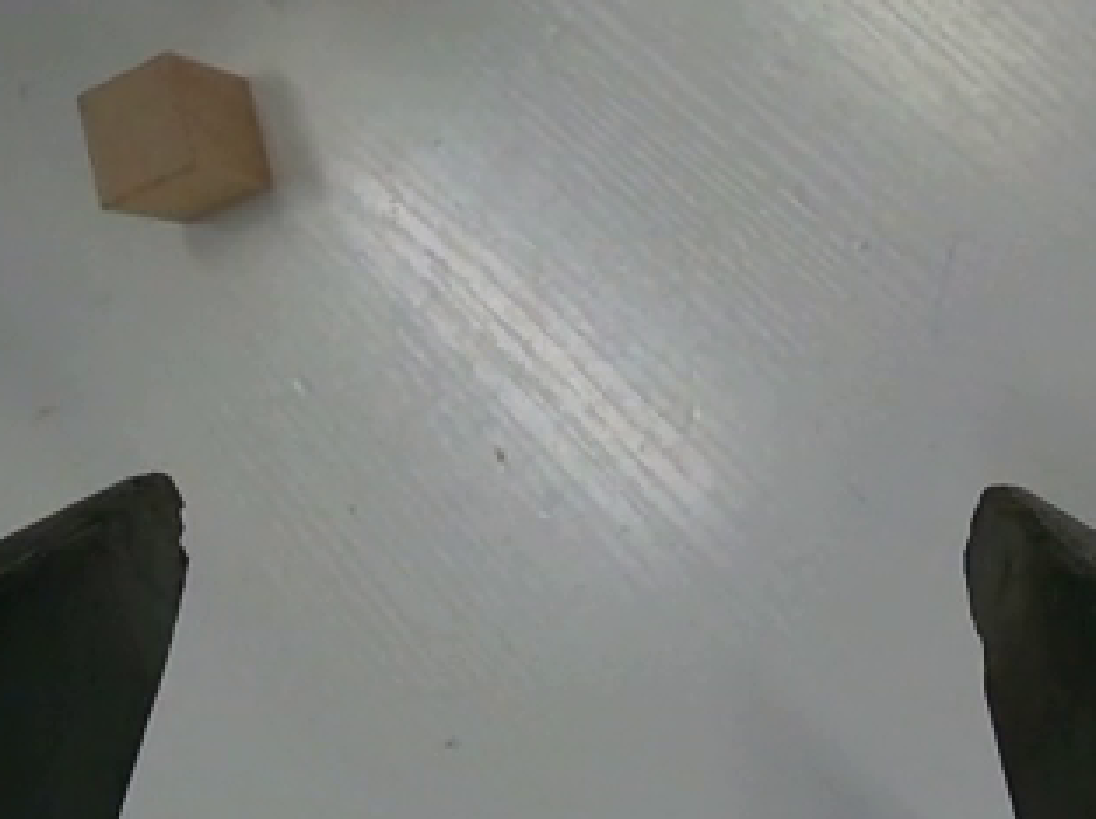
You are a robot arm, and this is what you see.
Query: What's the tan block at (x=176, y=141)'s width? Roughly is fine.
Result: My estimate is 4 cm.
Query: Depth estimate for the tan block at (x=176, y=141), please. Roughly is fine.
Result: Around 32 cm.
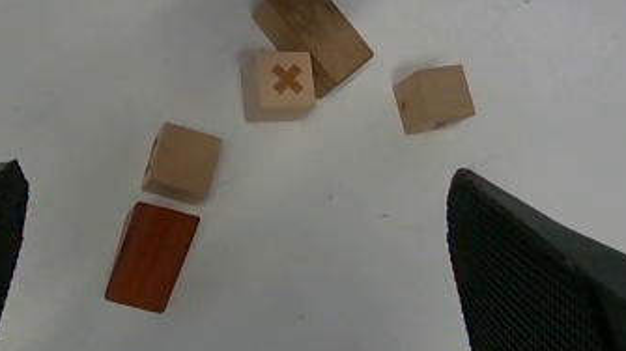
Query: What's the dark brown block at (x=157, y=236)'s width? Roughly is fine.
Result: My estimate is 3 cm.
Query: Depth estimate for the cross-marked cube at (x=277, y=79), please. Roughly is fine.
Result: Around 37 cm.
